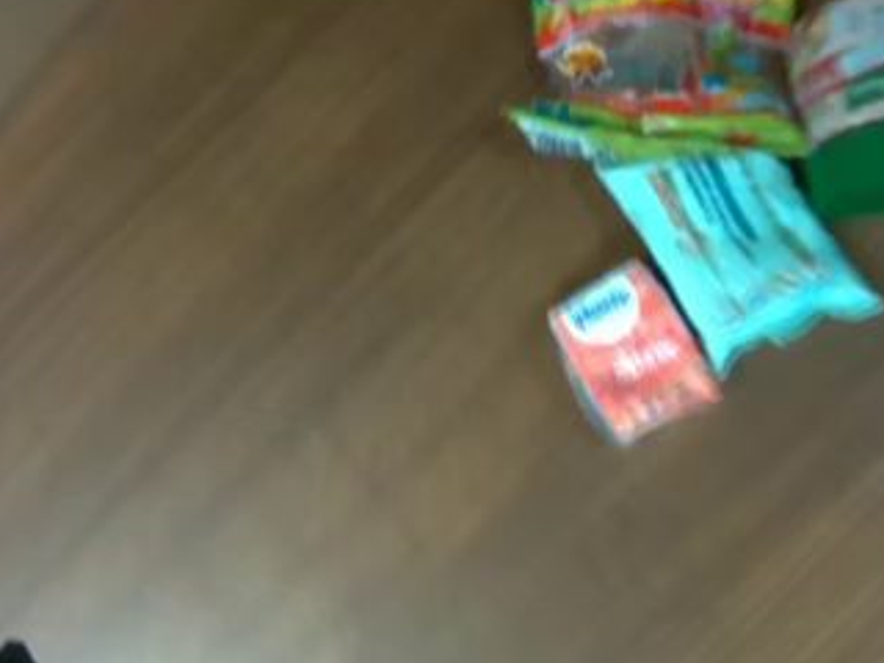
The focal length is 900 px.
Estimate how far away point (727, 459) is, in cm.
43.1
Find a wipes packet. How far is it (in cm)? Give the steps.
Pixel: (752, 263)
Opposite edges: (669, 281), (802, 202)
Apparent span = sqrt((802 - 669)^2 + (281 - 202)^2) = 155 px
True span: about 7.2 cm
Distance from the camera = focal length * true span / apparent span = 900 * 7.2 / 155 = 41.8 cm
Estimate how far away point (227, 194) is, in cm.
50.7
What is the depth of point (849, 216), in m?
0.431
